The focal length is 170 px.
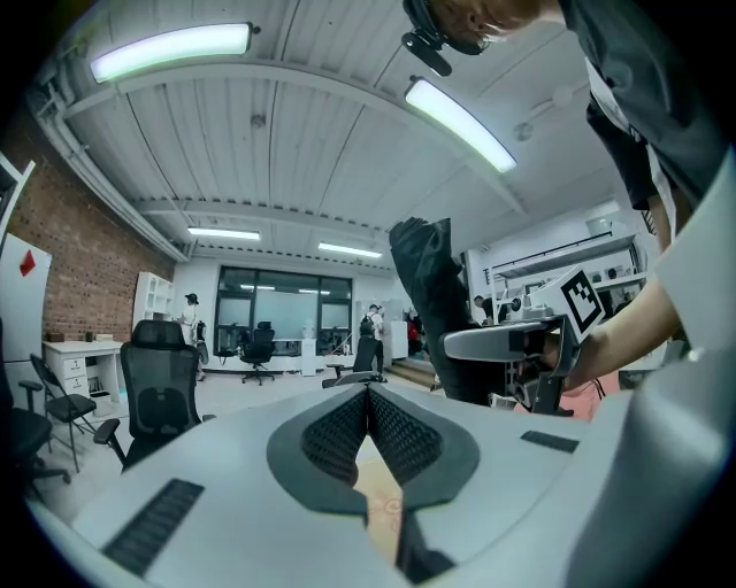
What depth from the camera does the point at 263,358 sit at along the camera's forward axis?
323.3cm

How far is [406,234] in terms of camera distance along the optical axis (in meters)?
0.182

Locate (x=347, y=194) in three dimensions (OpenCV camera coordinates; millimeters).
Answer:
(-270, -1469, 2283)

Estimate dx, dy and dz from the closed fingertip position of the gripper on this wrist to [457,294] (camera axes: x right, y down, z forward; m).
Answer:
(0.085, -0.055, 0.057)

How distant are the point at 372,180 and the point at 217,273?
4.205 m

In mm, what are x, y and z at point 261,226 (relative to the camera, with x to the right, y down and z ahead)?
(-2010, -1340, 2908)

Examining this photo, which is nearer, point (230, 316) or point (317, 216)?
point (317, 216)

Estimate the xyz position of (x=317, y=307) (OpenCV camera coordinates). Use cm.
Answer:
(-131.5, 29.1, 459.5)

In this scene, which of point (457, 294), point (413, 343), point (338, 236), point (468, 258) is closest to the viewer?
point (457, 294)

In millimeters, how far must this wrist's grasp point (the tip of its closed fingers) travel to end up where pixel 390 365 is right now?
5163

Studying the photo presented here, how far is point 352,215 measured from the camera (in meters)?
2.779

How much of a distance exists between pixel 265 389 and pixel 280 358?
45.73 inches

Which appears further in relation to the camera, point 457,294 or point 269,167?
point 269,167

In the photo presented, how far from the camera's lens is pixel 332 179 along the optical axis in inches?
78.48

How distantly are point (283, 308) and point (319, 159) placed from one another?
11.629ft

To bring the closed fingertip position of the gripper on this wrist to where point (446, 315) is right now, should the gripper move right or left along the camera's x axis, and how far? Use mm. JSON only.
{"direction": "right", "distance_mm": 73}

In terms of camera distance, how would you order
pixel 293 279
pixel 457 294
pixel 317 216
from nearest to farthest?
pixel 457 294 < pixel 317 216 < pixel 293 279

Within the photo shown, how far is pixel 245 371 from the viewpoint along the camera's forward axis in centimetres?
343.0

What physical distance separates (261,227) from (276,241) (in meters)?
0.609

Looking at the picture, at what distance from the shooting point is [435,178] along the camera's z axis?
1928 mm

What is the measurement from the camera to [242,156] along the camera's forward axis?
4.647ft

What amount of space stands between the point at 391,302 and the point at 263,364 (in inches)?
151.24

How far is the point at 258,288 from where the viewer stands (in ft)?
13.161

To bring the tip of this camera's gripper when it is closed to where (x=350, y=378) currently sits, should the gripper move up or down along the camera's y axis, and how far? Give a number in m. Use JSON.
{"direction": "down", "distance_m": 0.575}

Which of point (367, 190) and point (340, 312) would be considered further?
point (340, 312)

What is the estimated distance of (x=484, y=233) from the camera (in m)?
3.161

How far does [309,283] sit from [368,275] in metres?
1.766
